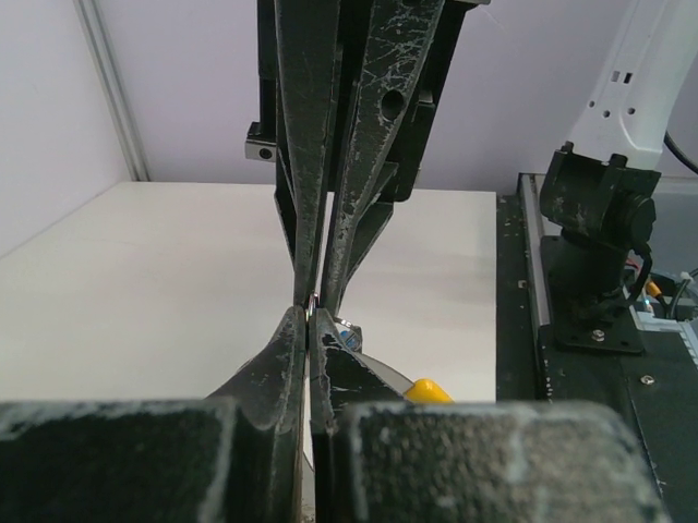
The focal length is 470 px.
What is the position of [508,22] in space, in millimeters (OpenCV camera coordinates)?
(220, -332, 669)

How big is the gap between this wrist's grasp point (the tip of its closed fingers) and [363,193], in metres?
0.04

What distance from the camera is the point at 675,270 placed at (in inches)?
20.73

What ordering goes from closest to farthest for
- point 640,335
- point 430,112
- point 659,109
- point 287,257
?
point 430,112, point 659,109, point 640,335, point 287,257

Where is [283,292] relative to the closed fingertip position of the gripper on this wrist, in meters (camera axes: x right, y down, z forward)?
(-0.064, 0.018, 0.395)

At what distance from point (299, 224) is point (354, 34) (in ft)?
0.21

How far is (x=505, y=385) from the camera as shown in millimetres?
419

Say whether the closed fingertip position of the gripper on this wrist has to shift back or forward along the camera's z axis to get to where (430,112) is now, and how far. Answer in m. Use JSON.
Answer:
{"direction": "forward", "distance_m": 0.032}

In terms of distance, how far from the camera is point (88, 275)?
0.60 m

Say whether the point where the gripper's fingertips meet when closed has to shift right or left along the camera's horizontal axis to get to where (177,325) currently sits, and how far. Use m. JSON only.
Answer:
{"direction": "left", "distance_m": 0.176}

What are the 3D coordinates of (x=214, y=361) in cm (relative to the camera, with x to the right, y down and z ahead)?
(-13.3, 9.8, 45.2)

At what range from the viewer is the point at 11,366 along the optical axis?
1.511 ft

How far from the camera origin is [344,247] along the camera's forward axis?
0.15 m

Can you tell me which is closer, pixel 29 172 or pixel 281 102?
pixel 281 102

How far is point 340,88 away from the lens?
0.16 m

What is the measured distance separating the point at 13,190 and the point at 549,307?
749 mm

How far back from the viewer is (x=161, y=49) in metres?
0.80

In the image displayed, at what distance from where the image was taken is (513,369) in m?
0.43

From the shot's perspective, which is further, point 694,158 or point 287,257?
point 694,158

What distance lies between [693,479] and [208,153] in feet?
2.71

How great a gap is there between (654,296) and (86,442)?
1.869ft

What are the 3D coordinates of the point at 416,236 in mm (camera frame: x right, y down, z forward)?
(87, -32, 633)

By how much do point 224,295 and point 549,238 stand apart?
1.294 feet

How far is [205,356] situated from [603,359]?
36.5 cm

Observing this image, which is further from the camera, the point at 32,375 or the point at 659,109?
the point at 32,375

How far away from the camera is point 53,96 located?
73.0cm

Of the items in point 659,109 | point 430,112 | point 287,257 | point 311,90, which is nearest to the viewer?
point 311,90
